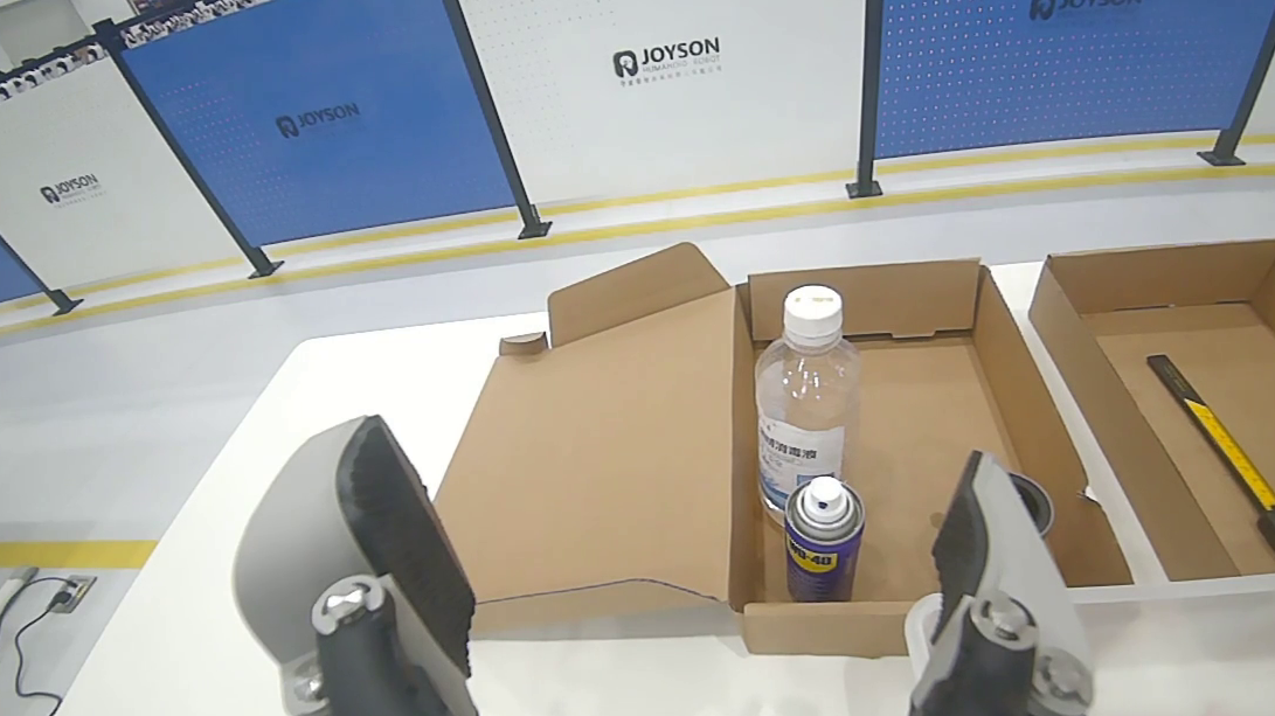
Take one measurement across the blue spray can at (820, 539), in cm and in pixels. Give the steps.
Real size ≈ 4.1 cm
Endpoints: (785, 539), (861, 539)
Size in the image = 861 − 785 = 76 px
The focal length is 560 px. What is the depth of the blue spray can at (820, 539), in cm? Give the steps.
Distance from the camera = focal length × real size ÷ size in the image = 560 × 4.1 ÷ 76 = 30.2 cm
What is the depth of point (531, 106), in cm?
221.5
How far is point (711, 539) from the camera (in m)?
0.344
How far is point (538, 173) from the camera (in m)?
2.421
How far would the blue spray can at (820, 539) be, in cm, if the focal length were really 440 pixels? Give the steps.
Distance from the camera = focal length × real size ÷ size in the image = 440 × 4.1 ÷ 76 = 23.7 cm
